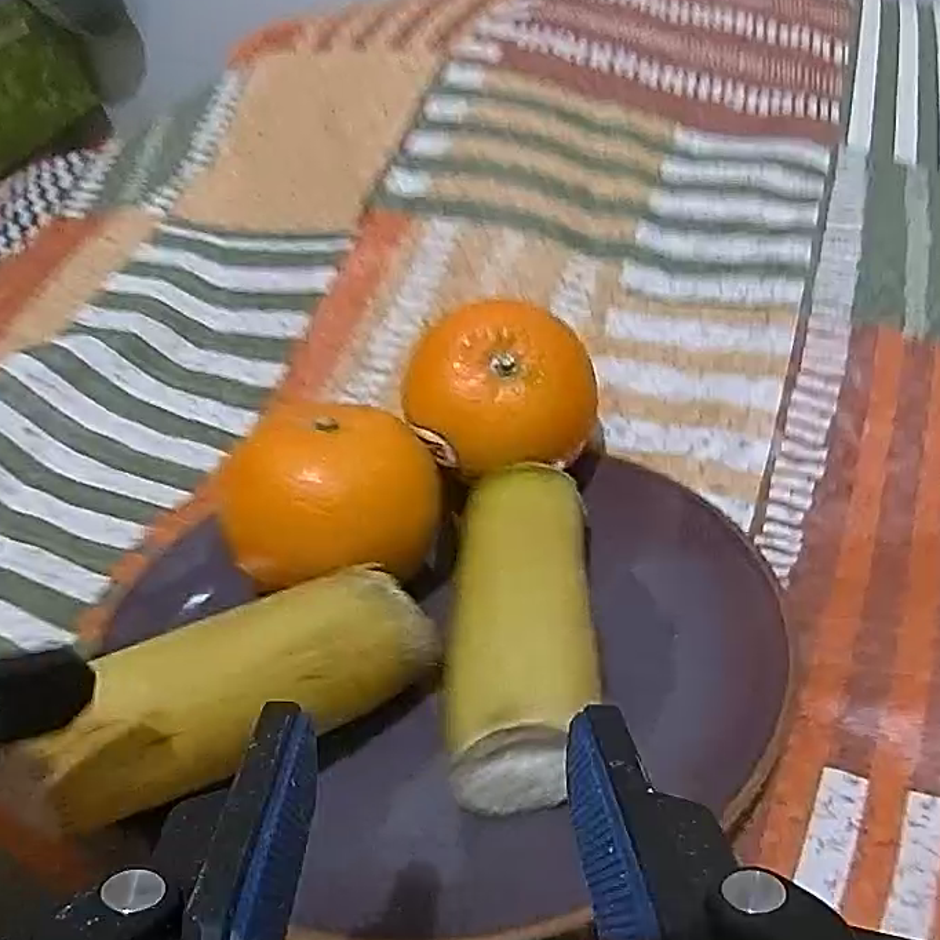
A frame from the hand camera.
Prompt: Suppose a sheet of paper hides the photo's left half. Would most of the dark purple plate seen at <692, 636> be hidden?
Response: no

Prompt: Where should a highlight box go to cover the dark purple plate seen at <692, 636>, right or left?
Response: right

